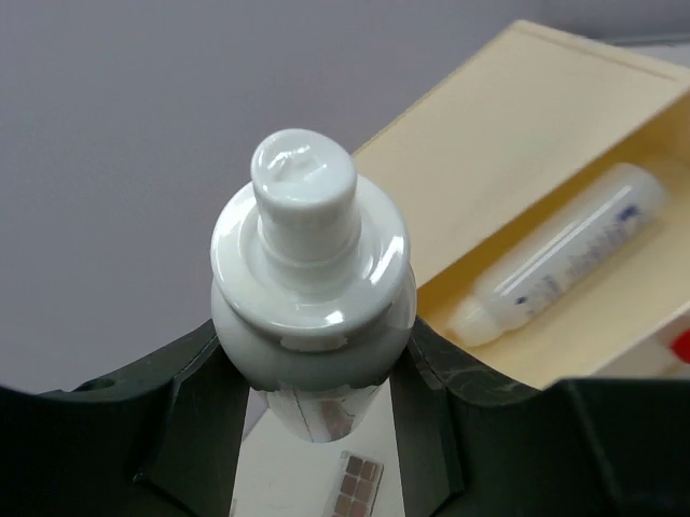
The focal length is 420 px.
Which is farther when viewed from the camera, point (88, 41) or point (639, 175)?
point (88, 41)

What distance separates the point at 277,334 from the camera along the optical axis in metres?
0.08

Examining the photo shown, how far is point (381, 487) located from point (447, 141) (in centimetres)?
36.4

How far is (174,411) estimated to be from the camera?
72 mm

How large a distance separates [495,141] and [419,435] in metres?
0.26

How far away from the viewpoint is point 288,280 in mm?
76

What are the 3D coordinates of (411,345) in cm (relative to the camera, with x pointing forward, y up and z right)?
(10.1, -2.0, 1.8)

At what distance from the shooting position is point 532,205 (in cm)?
25.3

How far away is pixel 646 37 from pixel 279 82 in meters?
0.51

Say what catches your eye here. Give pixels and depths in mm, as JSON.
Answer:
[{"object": "small white bottle", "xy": [311, 259], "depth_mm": 73}]

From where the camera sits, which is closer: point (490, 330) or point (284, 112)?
point (490, 330)

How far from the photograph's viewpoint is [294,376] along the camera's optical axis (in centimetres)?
8.5

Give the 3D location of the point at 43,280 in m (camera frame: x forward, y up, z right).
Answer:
(0.392, -0.017, -0.274)

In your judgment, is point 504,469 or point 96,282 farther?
point 96,282

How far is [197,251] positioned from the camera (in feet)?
1.54

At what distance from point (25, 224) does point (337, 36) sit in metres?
0.38

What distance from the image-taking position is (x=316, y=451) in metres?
0.53

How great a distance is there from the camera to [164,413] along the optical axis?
69 millimetres
